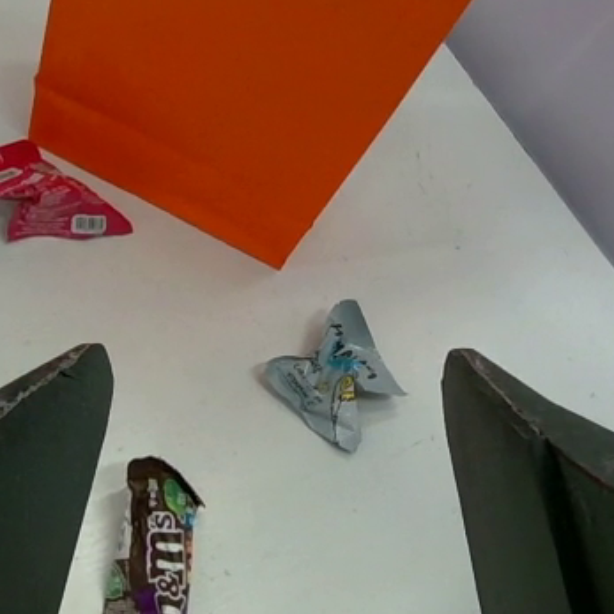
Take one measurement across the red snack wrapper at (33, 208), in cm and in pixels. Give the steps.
Real span ≈ 5.4 cm
Endpoints: (9, 239), (61, 174)
Span in the image = √((61 − 9)² + (239 − 174)²) = 83 px
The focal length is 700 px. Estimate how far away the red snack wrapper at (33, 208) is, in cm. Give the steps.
Distance from the camera = focal length × real span ÷ span in the image = 700 × 5.4 ÷ 83 = 45.5 cm
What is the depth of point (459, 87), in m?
0.799
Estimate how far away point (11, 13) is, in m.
0.566
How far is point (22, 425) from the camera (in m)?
0.105
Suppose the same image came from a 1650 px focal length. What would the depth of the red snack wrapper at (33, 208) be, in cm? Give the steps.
Distance from the camera = focal length × real span ÷ span in the image = 1650 × 5.4 ÷ 83 = 107.3 cm
